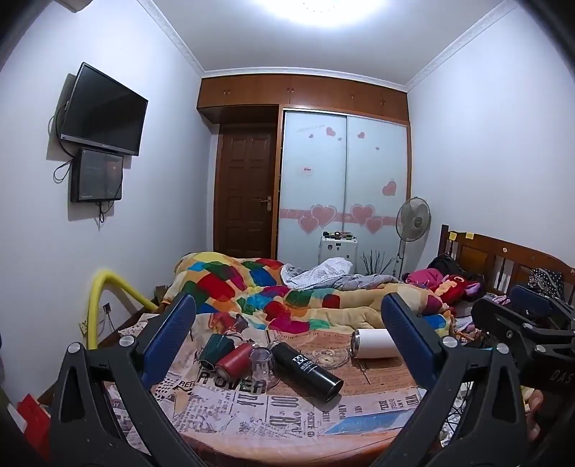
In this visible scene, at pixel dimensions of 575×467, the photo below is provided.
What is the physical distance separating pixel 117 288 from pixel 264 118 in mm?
2544

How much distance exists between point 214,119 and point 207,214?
136.5 cm

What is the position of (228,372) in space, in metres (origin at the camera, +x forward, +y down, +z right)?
(0.411, 0.316, -0.133)

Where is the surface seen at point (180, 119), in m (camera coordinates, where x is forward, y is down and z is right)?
(1.898, -1.171, -1.120)

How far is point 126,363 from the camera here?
0.056 m

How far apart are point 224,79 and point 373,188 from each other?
86.72 inches

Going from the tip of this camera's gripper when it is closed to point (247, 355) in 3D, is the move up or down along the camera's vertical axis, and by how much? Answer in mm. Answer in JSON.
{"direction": "down", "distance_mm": 264}

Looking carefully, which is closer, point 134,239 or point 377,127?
point 134,239

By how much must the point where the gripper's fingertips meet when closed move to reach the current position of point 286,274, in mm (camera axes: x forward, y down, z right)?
(1171, 221, -7)

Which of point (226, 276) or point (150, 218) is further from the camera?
point (150, 218)

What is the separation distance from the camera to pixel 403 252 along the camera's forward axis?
205.9 centimetres

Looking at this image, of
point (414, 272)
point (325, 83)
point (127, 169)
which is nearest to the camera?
point (127, 169)

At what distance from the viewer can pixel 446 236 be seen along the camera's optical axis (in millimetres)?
1515

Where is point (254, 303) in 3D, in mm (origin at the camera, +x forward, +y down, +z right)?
(1015, 342, -156)

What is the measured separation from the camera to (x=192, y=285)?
92.3 centimetres

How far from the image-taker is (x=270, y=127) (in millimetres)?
2833

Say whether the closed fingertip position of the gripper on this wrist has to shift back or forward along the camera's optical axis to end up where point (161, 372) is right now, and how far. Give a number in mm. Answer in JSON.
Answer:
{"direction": "back", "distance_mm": 57}

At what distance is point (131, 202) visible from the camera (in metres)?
1.347

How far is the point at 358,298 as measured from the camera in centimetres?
94.6

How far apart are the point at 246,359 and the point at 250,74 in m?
2.772

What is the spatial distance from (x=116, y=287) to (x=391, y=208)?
8.986ft

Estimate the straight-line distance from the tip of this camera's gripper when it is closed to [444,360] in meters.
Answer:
0.096

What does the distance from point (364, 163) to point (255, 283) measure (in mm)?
1846

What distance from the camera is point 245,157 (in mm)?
2909

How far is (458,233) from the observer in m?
1.355

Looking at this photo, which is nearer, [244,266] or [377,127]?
[244,266]

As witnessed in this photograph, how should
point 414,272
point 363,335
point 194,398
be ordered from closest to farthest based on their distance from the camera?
point 194,398, point 363,335, point 414,272
